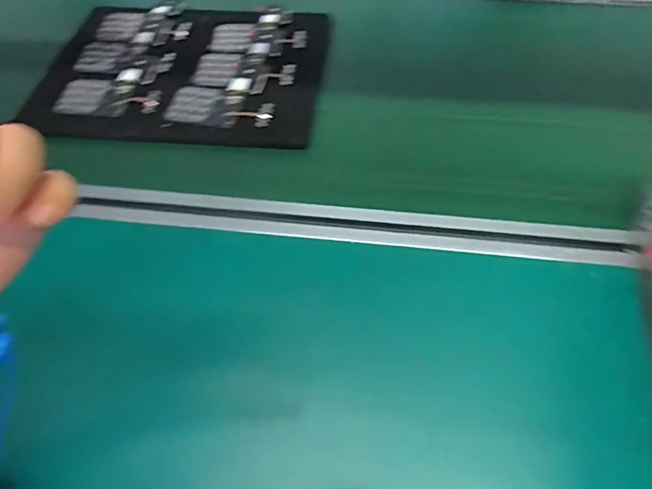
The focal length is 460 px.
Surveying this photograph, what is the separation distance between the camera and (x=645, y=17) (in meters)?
0.63

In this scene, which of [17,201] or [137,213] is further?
[137,213]

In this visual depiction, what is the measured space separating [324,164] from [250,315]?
0.18 m

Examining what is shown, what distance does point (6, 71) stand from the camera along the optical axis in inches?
24.13

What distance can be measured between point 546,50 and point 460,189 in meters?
0.37

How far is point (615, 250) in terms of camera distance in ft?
1.34

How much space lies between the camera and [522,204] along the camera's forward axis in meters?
0.47

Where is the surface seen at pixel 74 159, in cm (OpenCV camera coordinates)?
(-28.0, -9.8, 52.5)

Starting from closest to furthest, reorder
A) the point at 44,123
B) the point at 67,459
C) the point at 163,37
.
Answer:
the point at 67,459
the point at 44,123
the point at 163,37

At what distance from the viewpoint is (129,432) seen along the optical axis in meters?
0.38

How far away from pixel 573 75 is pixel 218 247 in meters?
0.63

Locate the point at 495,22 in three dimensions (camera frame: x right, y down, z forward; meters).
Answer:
(0.259, -0.339, 0.659)

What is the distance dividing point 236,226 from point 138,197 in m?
0.11

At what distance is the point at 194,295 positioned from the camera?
43.0cm

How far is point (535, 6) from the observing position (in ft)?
2.11

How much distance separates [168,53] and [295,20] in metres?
0.18

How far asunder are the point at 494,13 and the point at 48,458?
74.0 cm

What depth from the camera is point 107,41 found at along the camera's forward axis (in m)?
0.62

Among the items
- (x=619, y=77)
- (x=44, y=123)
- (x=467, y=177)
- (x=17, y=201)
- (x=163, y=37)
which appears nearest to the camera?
(x=17, y=201)

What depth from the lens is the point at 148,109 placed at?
540 millimetres

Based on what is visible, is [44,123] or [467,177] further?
[44,123]

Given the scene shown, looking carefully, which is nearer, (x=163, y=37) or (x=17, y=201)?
(x=17, y=201)

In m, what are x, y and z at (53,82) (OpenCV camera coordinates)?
(-0.332, -0.201, 0.569)
